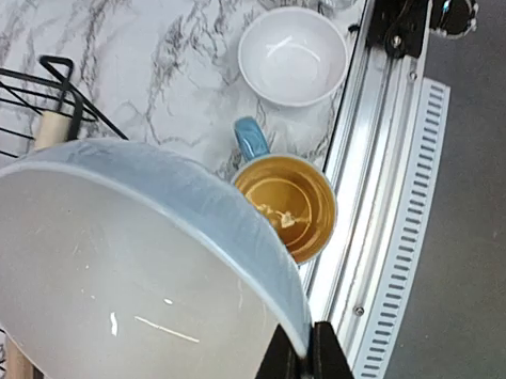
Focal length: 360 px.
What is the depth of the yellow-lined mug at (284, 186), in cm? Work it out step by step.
True span ≈ 11.4 cm
Opposite edges: (235, 125), (327, 240)
Apparent span = √((327 - 235)² + (240 - 125)²) = 147 px
Depth = focal length × true span / apparent span = 360 × 11.4 / 147 = 27.9 cm
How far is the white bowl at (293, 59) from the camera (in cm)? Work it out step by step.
True span ≈ 10.8 cm
Opposite edges: (257, 93), (329, 21)
Apparent span = √((329 - 257)² + (93 - 21)²) = 102 px
Depth = focal length × true span / apparent span = 360 × 10.8 / 102 = 38.1 cm
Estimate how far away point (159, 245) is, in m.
0.133
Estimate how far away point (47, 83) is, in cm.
22.3
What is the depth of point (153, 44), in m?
0.394
